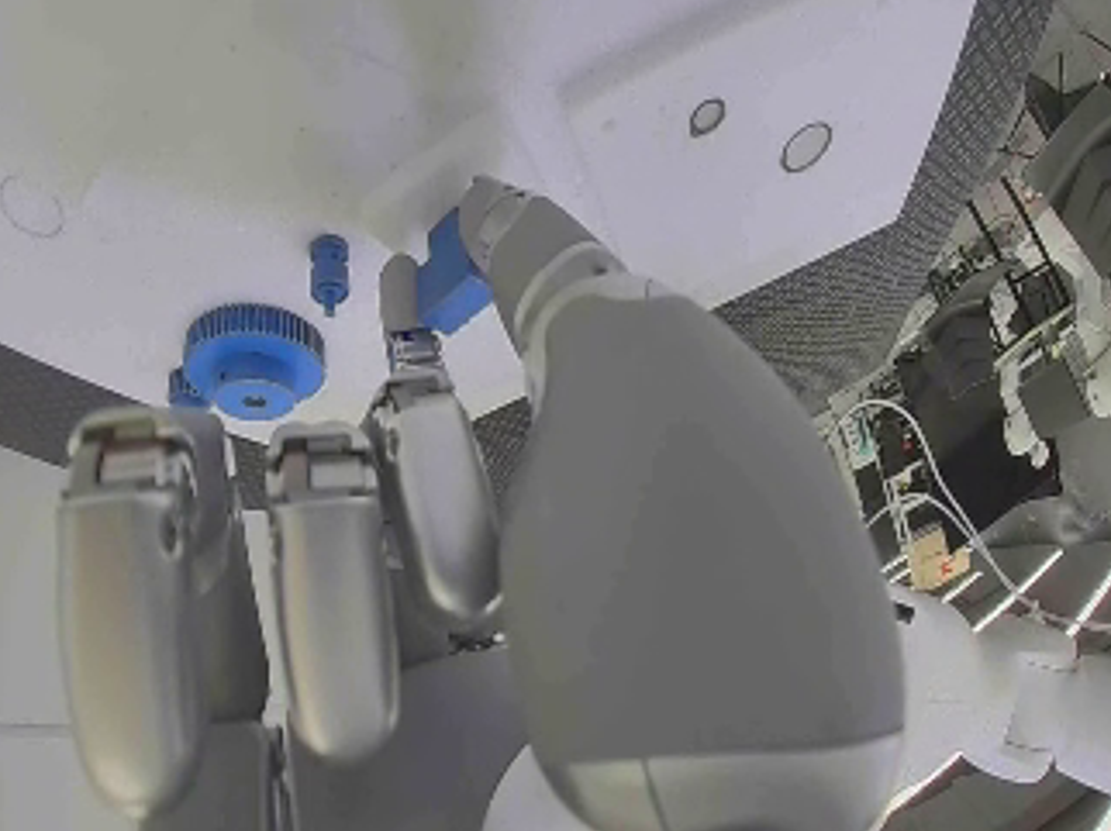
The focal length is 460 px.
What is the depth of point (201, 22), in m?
0.082
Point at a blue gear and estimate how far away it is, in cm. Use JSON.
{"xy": [246, 356], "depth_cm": 16.6}
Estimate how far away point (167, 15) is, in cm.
7.6
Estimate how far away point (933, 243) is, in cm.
26.5
